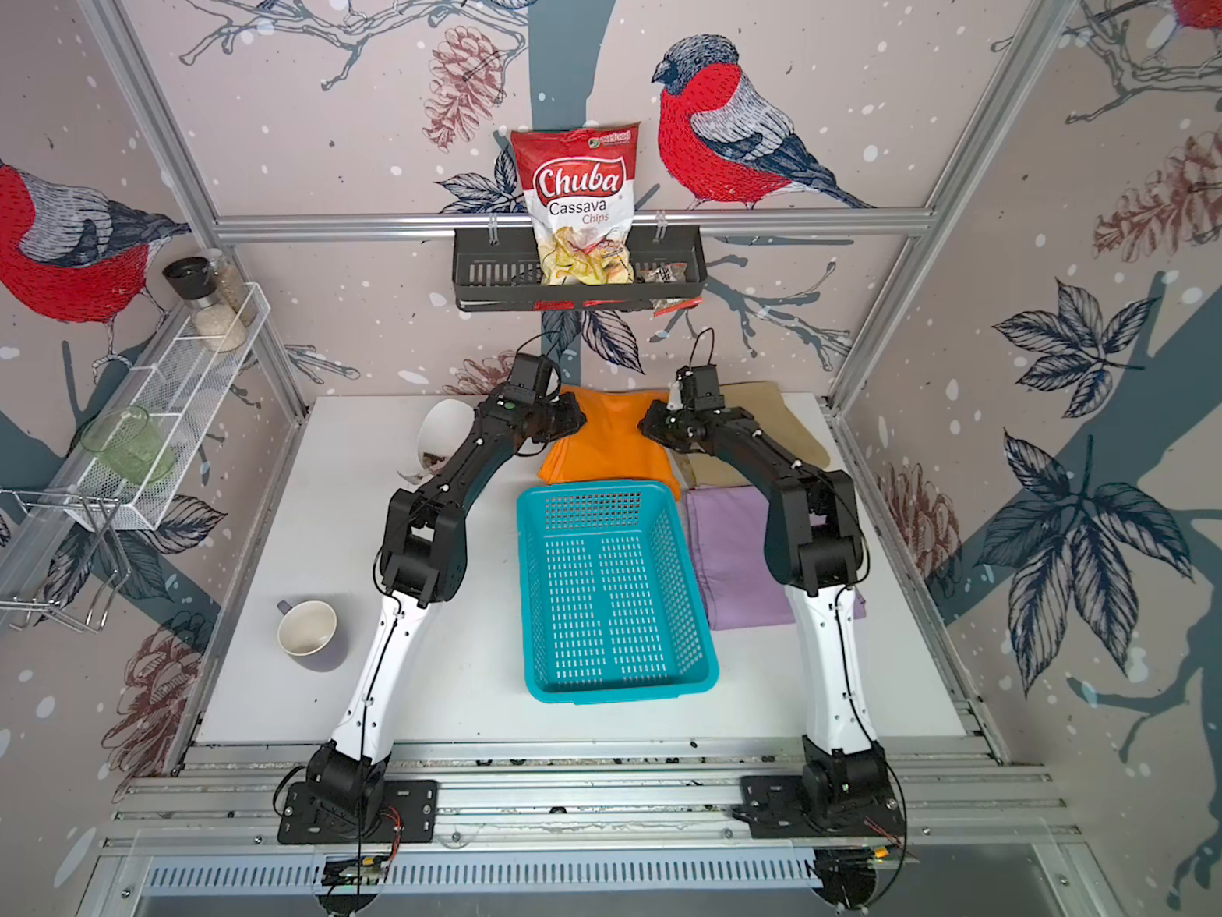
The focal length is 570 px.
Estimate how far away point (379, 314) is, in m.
1.123
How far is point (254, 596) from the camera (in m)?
0.964
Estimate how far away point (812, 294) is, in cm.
111.1
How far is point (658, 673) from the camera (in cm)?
86.9
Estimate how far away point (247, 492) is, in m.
1.146
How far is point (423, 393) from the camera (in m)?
1.268
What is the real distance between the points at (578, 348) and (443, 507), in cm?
62.8
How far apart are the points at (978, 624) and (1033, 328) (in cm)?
46.1
